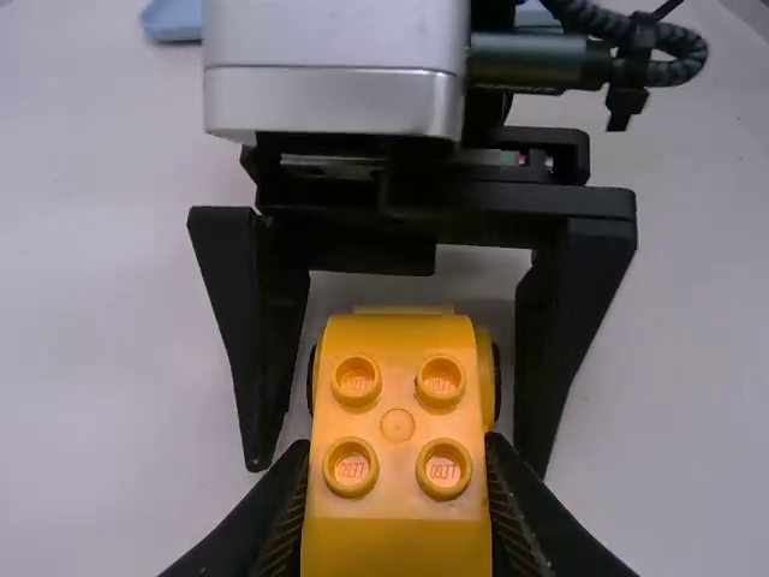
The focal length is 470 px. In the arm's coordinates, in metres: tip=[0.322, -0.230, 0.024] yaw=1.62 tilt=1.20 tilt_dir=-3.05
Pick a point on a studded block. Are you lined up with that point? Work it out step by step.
Studded block: pixel (398, 421)
Spot straight below the gripper: (397, 463)
Offset right in the picture ≈ 0.002 m
Offset up in the picture ≈ 0.003 m
Picture right, in the arm's axes = (cos(yaw), sin(yaw)) = (cos(1.62), sin(1.62)) = (-0.049, 0.999)
Picture up, in the arm's axes = (-sin(yaw), cos(yaw)) = (-0.999, -0.049)
Move = offset right · picture right + offset up · picture up = 0.002 · (-0.049, 0.999) + 0.003 · (-0.999, -0.049) = (-0.003, 0.002) m
New position = tip + move = (0.322, -0.230) + (-0.003, 0.002) = (0.319, -0.228) m
Length of the move = √((-0.003)² + 0.002²) = 0.004 m
Lined up (within 0.02 m)? 0.004 < 0.02, so yes
